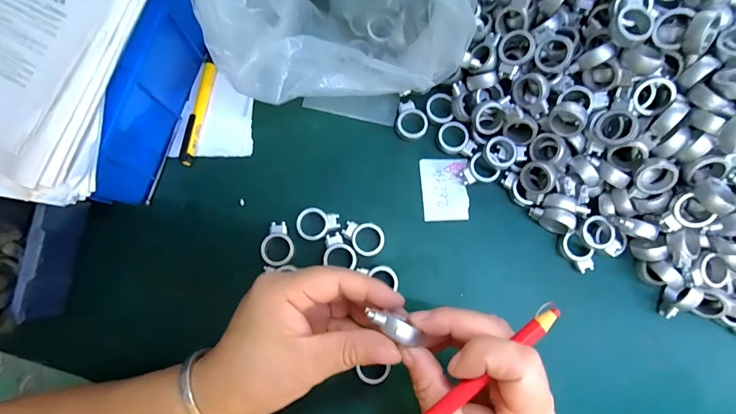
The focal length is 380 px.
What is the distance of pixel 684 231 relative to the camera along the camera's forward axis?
0.273 meters

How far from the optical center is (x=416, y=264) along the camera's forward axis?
30.4cm

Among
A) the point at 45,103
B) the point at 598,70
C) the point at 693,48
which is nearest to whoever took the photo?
the point at 45,103

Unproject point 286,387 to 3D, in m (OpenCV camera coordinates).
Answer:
(-0.043, 0.094, 0.198)

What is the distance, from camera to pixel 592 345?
0.986ft

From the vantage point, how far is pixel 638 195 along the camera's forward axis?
0.285 metres

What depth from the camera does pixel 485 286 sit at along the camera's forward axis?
30.6 centimetres

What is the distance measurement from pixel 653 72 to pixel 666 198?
92mm

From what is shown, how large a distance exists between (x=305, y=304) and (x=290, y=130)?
0.169 metres

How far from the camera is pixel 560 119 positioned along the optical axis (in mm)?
292

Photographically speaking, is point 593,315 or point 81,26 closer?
point 81,26

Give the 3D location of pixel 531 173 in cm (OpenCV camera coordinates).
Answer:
(13.5, -2.8, 31.2)

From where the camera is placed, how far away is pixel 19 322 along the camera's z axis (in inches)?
9.62

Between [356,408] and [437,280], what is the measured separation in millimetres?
116

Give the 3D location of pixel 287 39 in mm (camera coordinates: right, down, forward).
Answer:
(-54, -112, 252)

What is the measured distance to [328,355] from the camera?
20.2 centimetres

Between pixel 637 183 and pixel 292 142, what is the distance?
269 mm

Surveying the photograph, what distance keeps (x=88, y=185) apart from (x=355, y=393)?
22.9 cm

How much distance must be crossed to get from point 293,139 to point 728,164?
1.050 feet

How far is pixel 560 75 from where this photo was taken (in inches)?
11.39

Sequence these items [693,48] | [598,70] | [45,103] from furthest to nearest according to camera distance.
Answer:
[598,70], [693,48], [45,103]

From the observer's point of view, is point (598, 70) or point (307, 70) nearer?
point (307, 70)
